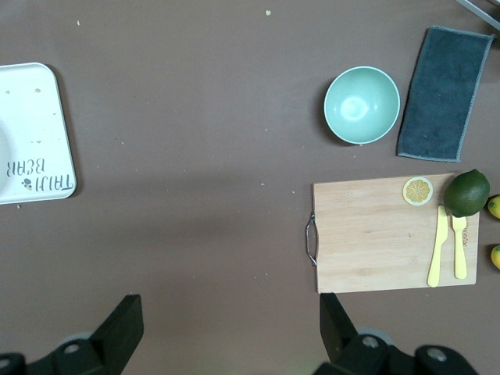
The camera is six hundred four millimetres above the work surface.
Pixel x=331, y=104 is twenty-six millimetres above the work surface.
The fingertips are four hundred fifty-three millimetres off the work surface.
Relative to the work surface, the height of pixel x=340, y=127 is twenty-three millimetres.
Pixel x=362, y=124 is eighteen millimetres above the work surface.
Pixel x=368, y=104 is seventeen millimetres above the work surface.
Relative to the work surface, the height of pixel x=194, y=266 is zero millimetres.
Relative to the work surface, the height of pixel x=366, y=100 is seventeen millimetres.
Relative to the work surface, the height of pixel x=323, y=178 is zero millimetres.
